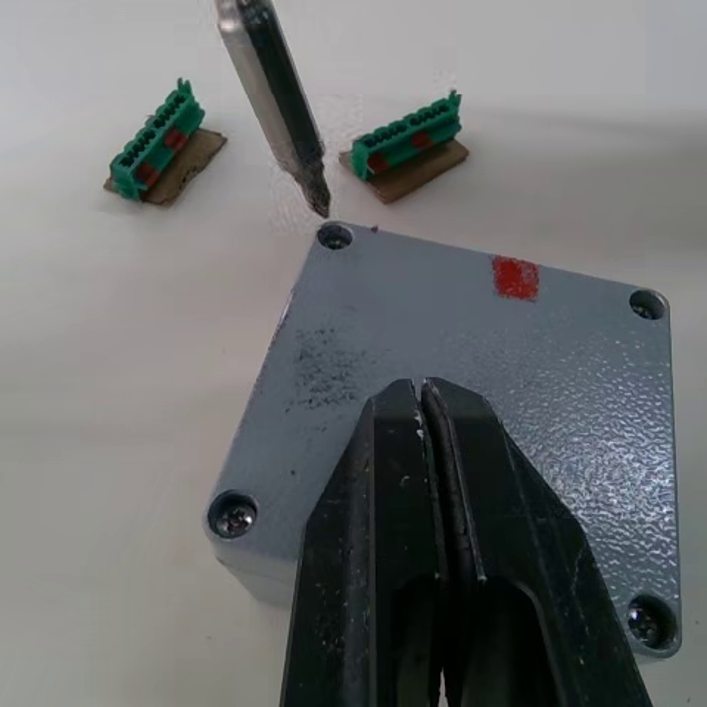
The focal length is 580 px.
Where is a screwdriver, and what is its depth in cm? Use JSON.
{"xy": [249, 25], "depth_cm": 9.1}
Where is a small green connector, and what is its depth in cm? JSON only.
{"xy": [161, 139], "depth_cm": 19.2}
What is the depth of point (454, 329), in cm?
11.2
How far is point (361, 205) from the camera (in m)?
0.20
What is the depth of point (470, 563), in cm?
6.1
